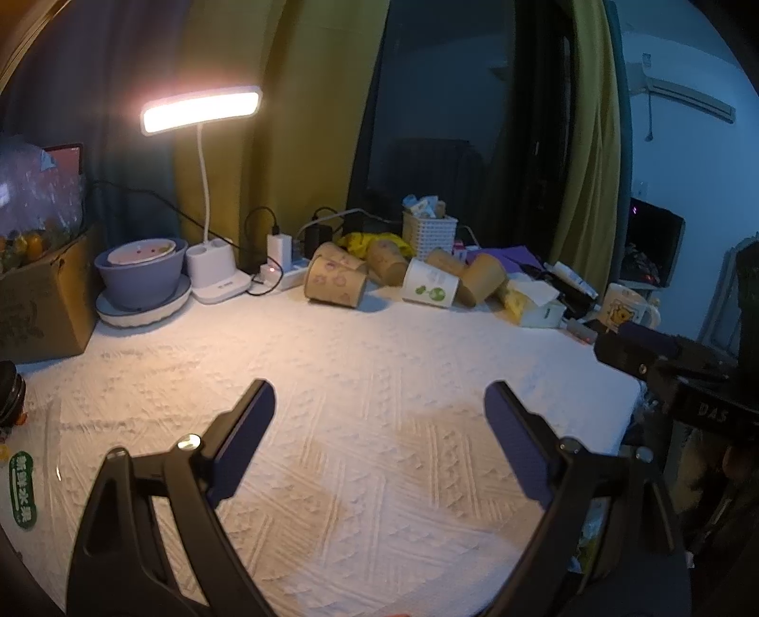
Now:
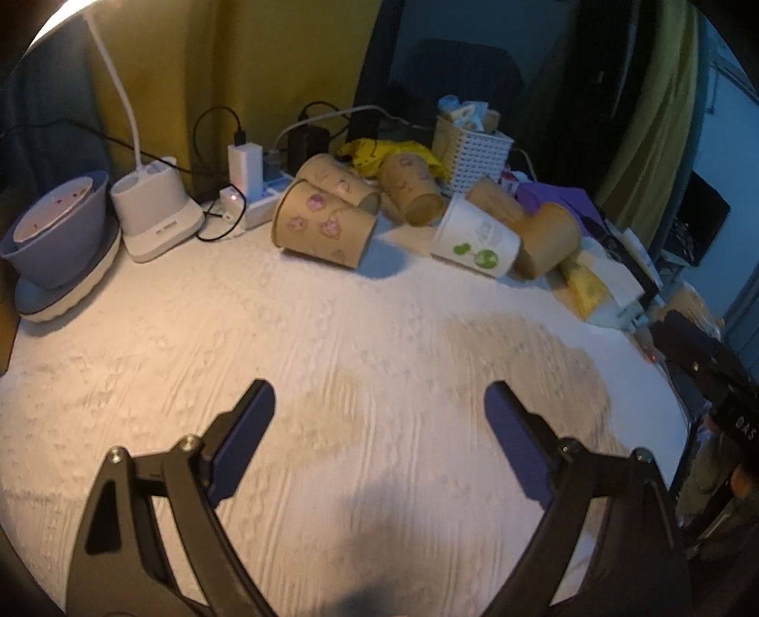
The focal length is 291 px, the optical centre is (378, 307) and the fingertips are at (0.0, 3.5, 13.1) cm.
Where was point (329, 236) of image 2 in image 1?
[339, 285]
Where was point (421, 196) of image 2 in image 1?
[394, 264]
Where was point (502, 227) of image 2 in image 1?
[446, 273]
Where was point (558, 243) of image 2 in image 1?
[488, 278]
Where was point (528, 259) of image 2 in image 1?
[467, 291]
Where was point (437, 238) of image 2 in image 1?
[404, 286]
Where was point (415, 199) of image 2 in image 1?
[390, 266]
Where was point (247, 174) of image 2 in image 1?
[282, 254]
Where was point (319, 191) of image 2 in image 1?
[331, 261]
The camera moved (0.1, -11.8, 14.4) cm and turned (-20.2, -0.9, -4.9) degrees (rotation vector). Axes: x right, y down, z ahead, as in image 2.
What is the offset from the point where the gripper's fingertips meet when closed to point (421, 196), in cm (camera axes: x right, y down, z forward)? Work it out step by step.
Same point in image 1: (394, 264)
Lens distortion: too large to triangulate
Depth ≈ 30.6 cm
Right of the camera ≈ 4.9 cm
Down from the camera ≈ -12.4 cm
From the fingertips = (right, down, depth) - fingertips = (4.9, -12.4, 30.6) - (0.0, 3.5, 13.1) = (4.9, -15.9, 17.5) cm
If I closed now, would that point be between the fingertips? no
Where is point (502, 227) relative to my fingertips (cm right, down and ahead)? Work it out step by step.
Same point in image 1: (446, 273)
Lens distortion: too large to triangulate
Depth ≈ 26.8 cm
Right of the camera ≈ 12.6 cm
Down from the camera ≈ -8.1 cm
From the fingertips = (right, down, depth) - fingertips = (12.6, -8.1, 26.8) - (0.0, 3.5, 13.1) = (12.6, -11.6, 13.7) cm
If I closed now, would that point be between the fingertips? no
